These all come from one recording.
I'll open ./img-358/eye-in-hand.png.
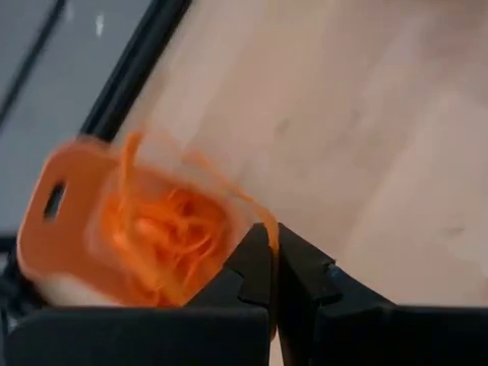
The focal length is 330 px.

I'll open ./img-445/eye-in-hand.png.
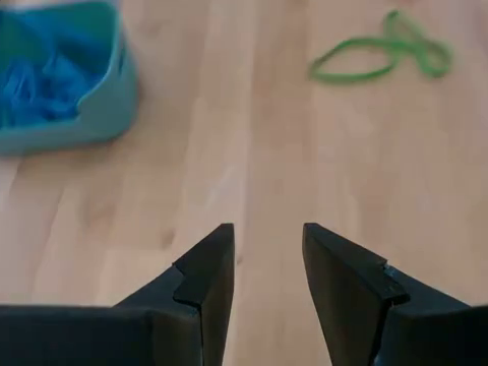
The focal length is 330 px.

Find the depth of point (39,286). 21.9 cm.
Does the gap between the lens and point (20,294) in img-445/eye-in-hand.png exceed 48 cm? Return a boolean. False
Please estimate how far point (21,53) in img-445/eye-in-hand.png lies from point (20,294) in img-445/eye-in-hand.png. 19.3 cm.
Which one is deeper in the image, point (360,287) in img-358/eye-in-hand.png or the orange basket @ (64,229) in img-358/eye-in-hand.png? The orange basket @ (64,229) in img-358/eye-in-hand.png.
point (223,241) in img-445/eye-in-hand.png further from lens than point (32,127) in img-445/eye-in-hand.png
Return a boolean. False
